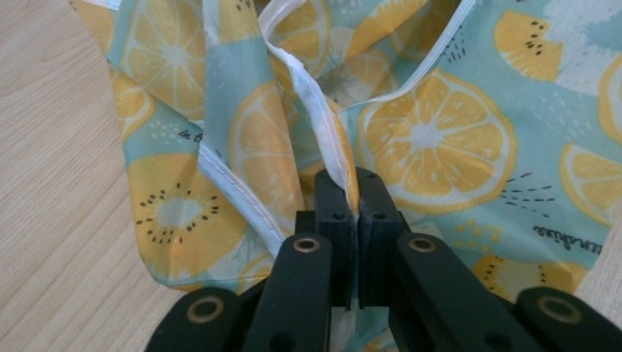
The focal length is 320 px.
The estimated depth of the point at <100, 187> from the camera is 15.4 centimeters.
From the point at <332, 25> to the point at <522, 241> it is 11.6 centimeters.
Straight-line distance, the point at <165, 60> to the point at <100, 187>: 7.0 centimeters.
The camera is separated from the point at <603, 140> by 11.3 centimeters.
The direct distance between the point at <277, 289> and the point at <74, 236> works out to 13.7 centimeters.
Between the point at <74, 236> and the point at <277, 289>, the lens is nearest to the point at <277, 289>.
